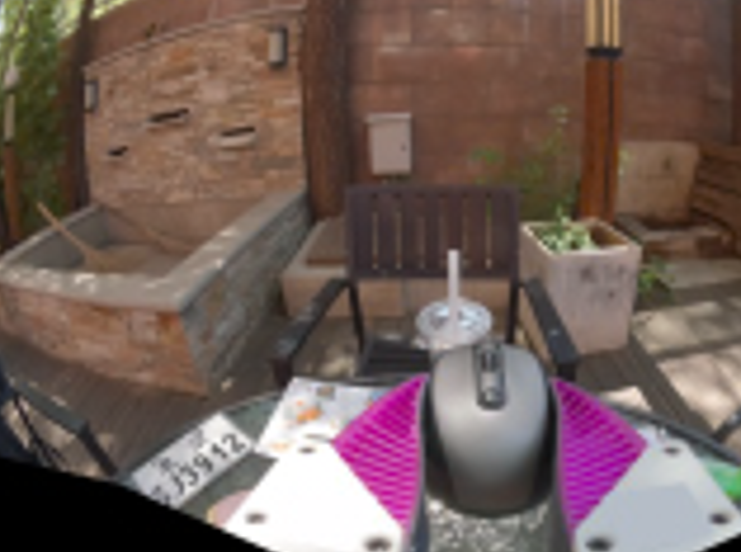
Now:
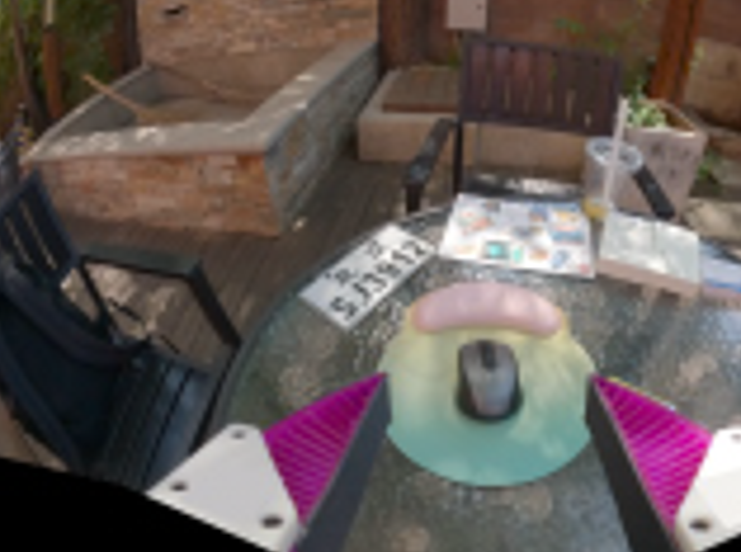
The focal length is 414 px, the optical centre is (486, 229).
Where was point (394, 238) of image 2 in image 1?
[217, 428]
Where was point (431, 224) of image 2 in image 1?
[263, 412]
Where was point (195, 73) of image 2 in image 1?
[139, 219]
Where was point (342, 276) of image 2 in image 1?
[165, 464]
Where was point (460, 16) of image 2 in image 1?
[384, 159]
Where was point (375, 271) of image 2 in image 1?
[192, 463]
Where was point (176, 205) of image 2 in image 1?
[113, 355]
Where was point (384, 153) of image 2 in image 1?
hidden
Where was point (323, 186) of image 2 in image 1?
[251, 345]
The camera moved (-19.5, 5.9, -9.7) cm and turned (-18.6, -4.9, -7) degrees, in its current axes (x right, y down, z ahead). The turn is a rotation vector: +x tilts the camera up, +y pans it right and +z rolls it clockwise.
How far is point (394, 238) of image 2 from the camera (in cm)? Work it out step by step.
In image 1: (217, 428)
Lens distortion: too large to triangulate
Depth by eye ≈ 56.9 cm
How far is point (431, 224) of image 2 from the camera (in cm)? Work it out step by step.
In image 1: (263, 412)
Lens distortion: too large to triangulate
Depth by eye ≈ 60.5 cm
